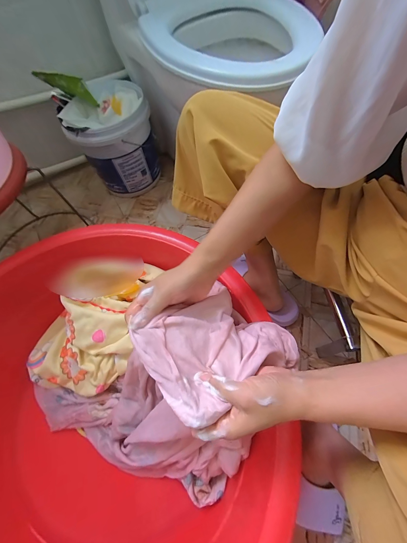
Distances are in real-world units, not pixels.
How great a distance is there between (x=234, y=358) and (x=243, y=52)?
793 mm

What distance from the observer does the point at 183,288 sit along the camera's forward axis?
0.285 meters

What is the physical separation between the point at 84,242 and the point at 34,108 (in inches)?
20.24

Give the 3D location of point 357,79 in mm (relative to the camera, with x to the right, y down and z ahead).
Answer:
(134, -167, 196)

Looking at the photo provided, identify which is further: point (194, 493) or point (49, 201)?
point (49, 201)

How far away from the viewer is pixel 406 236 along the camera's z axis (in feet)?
0.855

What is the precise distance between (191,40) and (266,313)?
70.6 centimetres

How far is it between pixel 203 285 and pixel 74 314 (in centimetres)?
32.6

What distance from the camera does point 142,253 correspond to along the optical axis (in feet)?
1.721

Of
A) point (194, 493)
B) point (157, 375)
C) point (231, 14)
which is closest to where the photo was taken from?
point (157, 375)

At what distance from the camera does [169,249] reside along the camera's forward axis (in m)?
0.479

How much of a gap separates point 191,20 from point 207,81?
0.934ft

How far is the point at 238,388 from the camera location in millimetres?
230

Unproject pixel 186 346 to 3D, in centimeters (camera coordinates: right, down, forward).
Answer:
(-2.0, 8.9, 26.9)

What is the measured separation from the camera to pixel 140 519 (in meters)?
0.431

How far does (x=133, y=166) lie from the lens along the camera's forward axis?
73.1cm

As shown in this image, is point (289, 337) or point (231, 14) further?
point (231, 14)

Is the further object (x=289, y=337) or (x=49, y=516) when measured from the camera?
(x=49, y=516)

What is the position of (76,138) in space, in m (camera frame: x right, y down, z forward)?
(-0.344, -0.363, 0.609)

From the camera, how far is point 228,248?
30.5 cm

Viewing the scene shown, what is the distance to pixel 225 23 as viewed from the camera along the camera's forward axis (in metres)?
0.573

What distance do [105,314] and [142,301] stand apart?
0.728 ft

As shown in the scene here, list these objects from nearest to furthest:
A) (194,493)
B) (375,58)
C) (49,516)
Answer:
(375,58), (194,493), (49,516)
